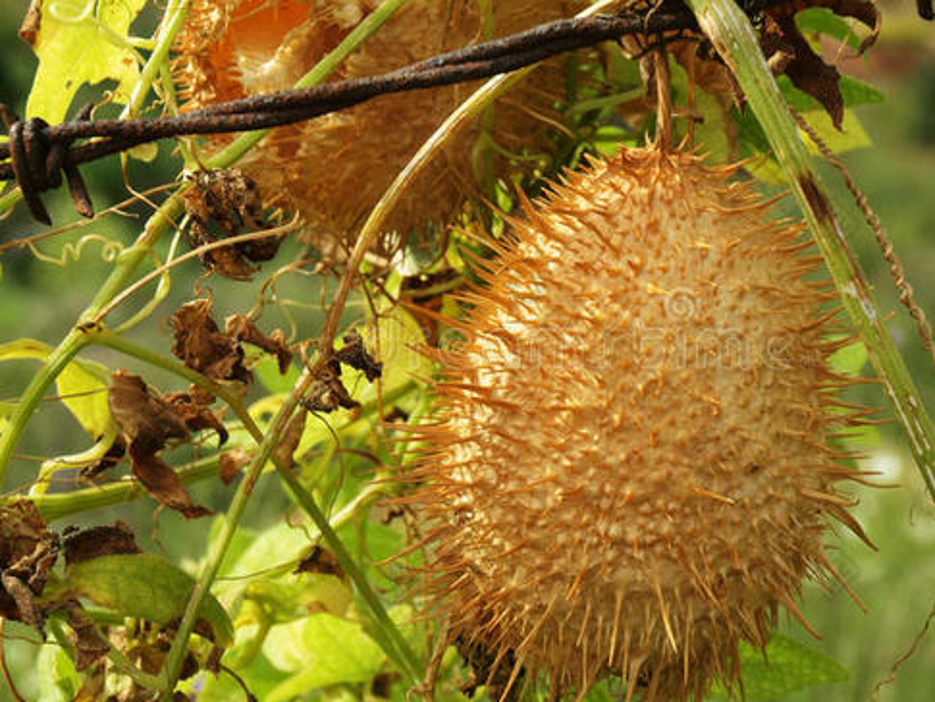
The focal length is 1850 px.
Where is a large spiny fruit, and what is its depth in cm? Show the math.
Position in the image: (635, 434)
Opposite edges: (581, 693), (693, 157)
Size in pixels = √((693 − 581)² + (693 − 157)²) = 548 px
Physical size ≈ 8.2 cm
Distance = focal length × physical size ÷ size in pixels = 1850 × 8.2 ÷ 548 = 27.7 cm
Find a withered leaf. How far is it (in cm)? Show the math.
Position in the image: (151, 440)
Opposite edges: (120, 371), (187, 517)
Size in pixels = √((187 − 120)² + (517 − 371)²) = 161 px
Physical size ≈ 2.5 cm
Distance = focal length × physical size ÷ size in pixels = 1850 × 2.5 ÷ 161 = 28.7 cm
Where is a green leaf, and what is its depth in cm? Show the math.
Position in the image: (145, 591)
Opposite edges: (68, 566), (232, 621)
Size in pixels = √((232 − 68)² + (621 − 566)²) = 173 px
Physical size ≈ 2.7 cm
Distance = focal length × physical size ÷ size in pixels = 1850 × 2.7 ÷ 173 = 28.9 cm
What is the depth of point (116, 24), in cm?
30.2
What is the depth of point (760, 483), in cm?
27.2
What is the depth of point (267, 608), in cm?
34.5
